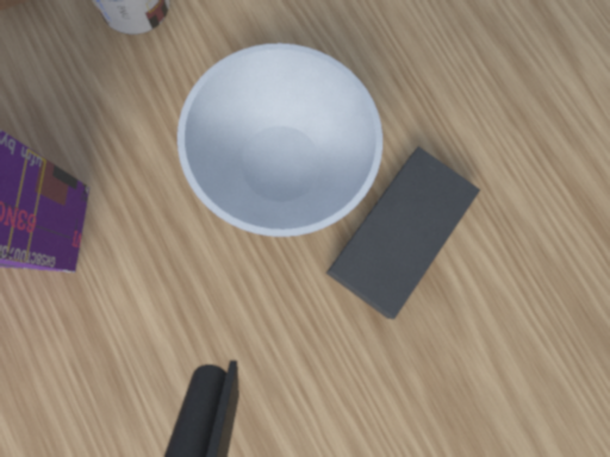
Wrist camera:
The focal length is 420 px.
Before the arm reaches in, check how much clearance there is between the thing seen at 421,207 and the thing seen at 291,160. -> about 0.9 inches
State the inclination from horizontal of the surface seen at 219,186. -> about 57°
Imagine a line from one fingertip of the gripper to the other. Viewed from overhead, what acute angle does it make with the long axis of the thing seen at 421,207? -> about 55°
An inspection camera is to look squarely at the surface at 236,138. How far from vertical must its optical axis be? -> about 49°
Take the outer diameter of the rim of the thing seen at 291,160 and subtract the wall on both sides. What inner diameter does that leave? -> about 4.6 inches
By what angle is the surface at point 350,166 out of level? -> about 57°
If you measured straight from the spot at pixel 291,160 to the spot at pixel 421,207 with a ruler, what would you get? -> about 3.9 inches
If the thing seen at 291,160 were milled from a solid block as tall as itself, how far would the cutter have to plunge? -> about 1.9 inches
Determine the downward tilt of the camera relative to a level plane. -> about 79°
